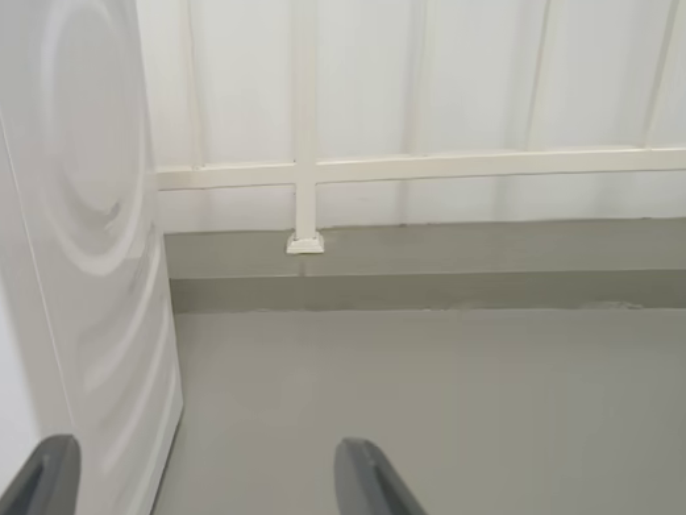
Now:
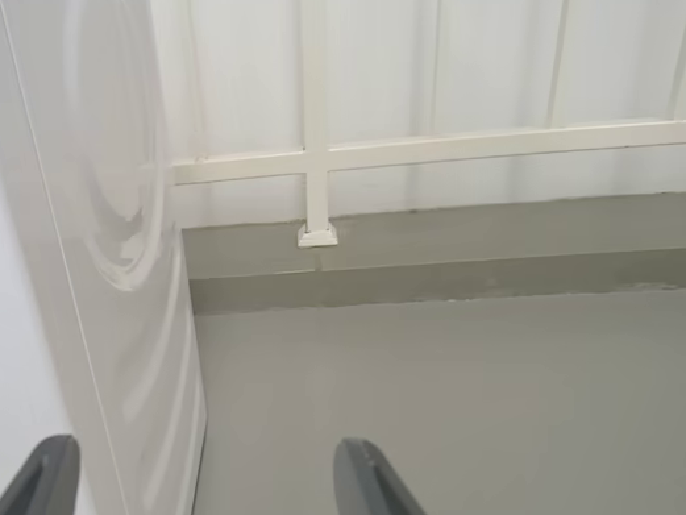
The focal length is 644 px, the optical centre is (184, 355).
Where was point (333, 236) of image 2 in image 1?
[319, 244]
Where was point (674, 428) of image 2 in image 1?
[617, 437]
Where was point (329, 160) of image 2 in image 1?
[317, 172]
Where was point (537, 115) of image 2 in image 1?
[519, 138]
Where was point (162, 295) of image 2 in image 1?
[135, 285]
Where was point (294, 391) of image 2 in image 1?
[267, 386]
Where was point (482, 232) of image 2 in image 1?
[462, 247]
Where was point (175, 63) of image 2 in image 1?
[177, 75]
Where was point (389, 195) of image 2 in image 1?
[377, 209]
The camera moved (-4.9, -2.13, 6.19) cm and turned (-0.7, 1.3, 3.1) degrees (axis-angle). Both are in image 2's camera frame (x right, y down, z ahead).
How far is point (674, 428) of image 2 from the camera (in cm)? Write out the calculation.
Match in image 1: (617, 437)
Lens distortion: too large to triangulate
Depth by eye: about 73.4 cm
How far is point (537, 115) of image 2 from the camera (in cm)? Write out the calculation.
Match in image 1: (519, 138)
Lens distortion: too large to triangulate
Depth by eye: about 103.9 cm
